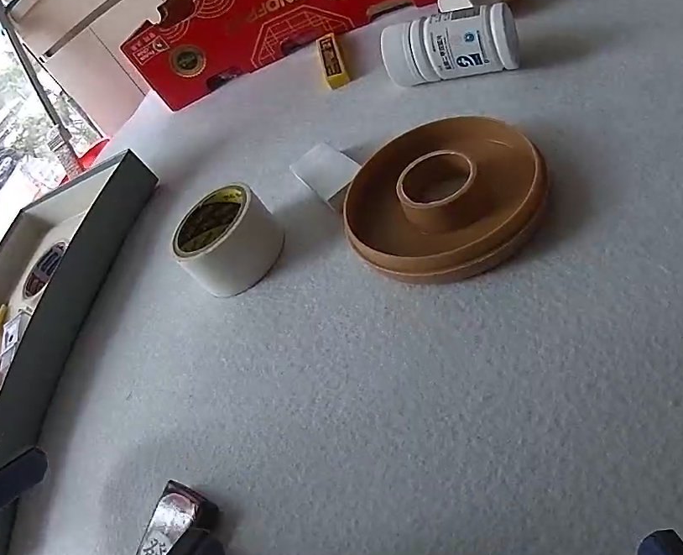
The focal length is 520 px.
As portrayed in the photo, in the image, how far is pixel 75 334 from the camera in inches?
11.75

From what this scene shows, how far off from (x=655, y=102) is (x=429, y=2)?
0.226 m

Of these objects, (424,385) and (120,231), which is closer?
(424,385)

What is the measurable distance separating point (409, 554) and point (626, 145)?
0.180 meters

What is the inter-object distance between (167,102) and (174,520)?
1.289 feet

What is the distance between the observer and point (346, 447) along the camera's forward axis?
16.4cm

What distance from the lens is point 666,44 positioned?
224 millimetres

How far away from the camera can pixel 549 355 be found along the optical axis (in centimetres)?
15.0

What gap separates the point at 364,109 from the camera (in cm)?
29.4

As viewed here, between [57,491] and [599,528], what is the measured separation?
25.4 cm

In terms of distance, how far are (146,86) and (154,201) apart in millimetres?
1367

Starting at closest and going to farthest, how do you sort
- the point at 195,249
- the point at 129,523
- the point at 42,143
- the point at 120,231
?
the point at 129,523
the point at 195,249
the point at 120,231
the point at 42,143

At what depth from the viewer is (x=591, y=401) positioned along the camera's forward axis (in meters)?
0.135

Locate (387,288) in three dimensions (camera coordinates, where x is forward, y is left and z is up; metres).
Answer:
(0.198, -0.017, -0.004)

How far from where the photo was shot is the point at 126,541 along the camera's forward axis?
7.33 inches

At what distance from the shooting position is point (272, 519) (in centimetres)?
16.0

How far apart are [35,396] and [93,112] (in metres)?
1.686

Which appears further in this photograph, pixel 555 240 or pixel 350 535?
pixel 555 240

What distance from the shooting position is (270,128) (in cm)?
33.3

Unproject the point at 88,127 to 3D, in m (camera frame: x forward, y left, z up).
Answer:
(1.681, 0.926, 0.581)

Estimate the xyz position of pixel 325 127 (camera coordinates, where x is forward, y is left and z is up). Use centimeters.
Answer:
(30.0, 1.2, 9.0)

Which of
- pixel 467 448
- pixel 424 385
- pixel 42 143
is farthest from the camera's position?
pixel 42 143
